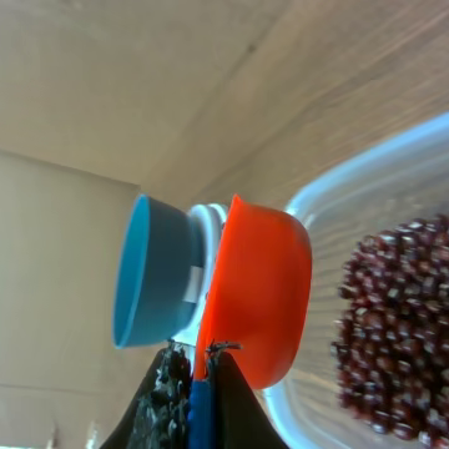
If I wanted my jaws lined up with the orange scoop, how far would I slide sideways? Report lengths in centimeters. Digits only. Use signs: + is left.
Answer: -1.4
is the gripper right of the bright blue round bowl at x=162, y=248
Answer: yes
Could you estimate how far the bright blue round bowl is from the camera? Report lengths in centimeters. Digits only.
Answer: 37.8
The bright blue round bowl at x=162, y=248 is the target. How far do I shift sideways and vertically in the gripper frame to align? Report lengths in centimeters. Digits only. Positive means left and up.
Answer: (4.3, -10.8)
